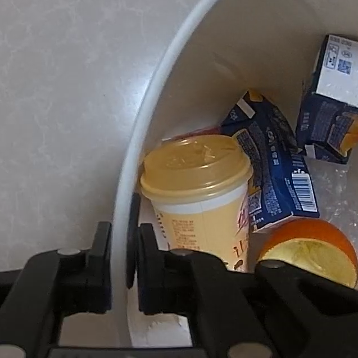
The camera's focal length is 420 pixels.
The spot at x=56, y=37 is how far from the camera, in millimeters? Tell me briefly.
The estimated depth of the spot at x=56, y=37 from the camera is 308 millimeters.

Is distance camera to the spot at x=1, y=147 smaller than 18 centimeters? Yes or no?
no

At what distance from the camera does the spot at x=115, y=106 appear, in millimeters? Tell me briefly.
In camera coordinates, the spot at x=115, y=106 has a depth of 316 millimeters.

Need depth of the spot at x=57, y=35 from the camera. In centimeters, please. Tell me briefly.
The spot at x=57, y=35 sits 30.8 centimeters from the camera.

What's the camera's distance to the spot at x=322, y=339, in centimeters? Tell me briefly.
The spot at x=322, y=339 has a depth from the camera of 7.0 centimeters.

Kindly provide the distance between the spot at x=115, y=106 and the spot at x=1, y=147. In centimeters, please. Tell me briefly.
The estimated distance from the spot at x=1, y=147 to the spot at x=115, y=106 is 9.5 centimeters.

